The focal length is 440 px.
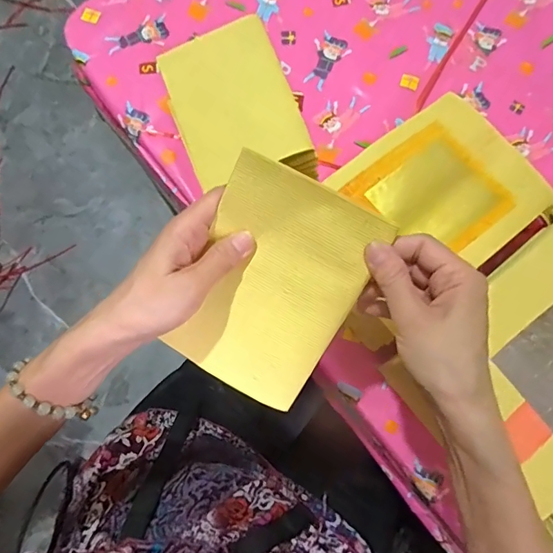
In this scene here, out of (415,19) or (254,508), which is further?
(415,19)

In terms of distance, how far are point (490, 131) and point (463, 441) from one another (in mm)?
331

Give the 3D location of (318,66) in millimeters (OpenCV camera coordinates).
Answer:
(51, -256, 543)

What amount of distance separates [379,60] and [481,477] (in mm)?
474

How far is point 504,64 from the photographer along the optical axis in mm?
553

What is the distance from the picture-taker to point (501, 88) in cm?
54.5

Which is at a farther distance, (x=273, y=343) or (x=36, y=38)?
(x=36, y=38)

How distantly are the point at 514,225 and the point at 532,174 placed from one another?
62mm

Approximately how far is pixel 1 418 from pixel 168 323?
0.133 meters

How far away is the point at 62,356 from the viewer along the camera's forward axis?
292 mm

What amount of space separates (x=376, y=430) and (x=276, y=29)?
0.481 m

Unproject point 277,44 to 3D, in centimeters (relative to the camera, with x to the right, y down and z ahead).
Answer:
(0.1, -28.5, 54.6)

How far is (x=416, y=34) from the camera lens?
21.94 inches

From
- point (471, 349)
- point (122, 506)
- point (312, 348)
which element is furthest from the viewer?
point (122, 506)

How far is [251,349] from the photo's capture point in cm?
33.3

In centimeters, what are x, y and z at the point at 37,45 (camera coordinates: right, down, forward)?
(-73.2, -70.6, 135.9)

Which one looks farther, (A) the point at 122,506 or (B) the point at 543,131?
(B) the point at 543,131

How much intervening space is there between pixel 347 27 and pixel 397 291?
0.420 m

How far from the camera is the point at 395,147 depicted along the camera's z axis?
0.458 metres

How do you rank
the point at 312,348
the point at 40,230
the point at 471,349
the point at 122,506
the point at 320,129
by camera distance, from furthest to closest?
the point at 40,230 > the point at 320,129 > the point at 122,506 > the point at 312,348 > the point at 471,349

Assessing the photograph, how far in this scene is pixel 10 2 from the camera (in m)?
1.402

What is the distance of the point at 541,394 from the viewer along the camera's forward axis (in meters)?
0.371

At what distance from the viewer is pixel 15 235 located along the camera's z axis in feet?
4.115
